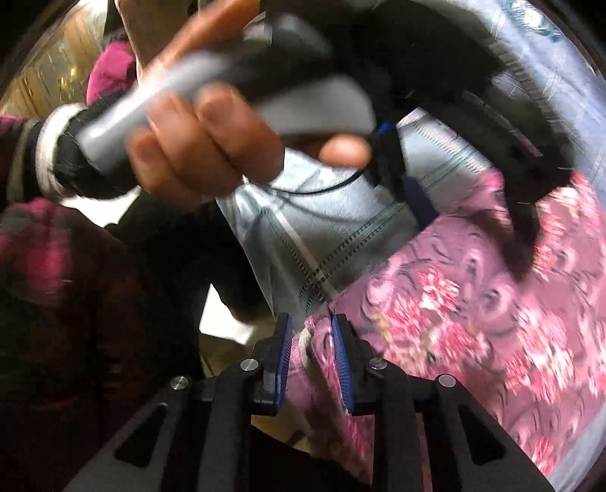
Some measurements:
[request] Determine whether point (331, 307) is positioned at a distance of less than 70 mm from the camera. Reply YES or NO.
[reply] NO
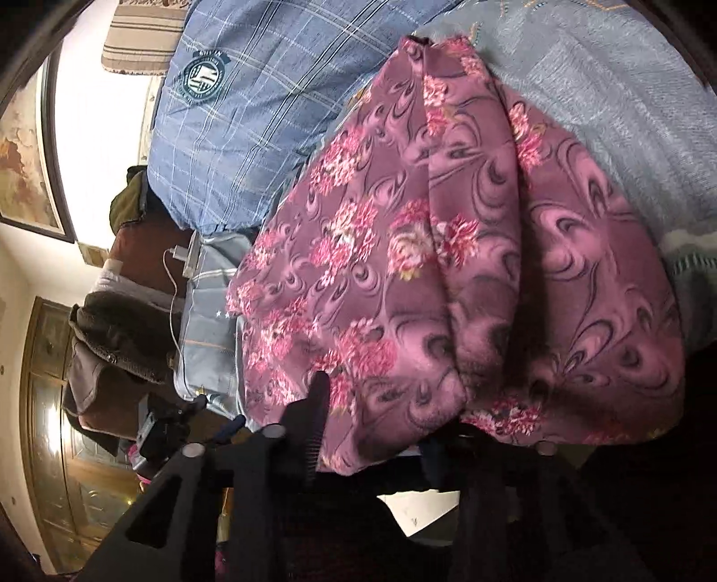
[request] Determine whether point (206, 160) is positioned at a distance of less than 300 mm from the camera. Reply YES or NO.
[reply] NO
